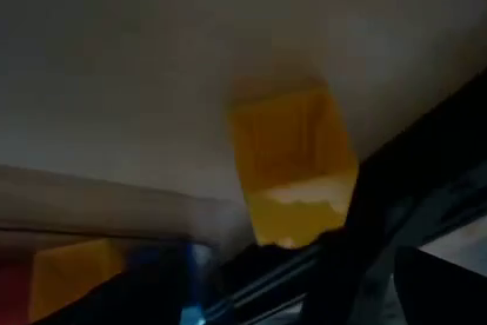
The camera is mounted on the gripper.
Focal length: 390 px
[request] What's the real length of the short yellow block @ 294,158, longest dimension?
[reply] 4.9 cm
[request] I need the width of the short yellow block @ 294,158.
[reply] 3.2 cm
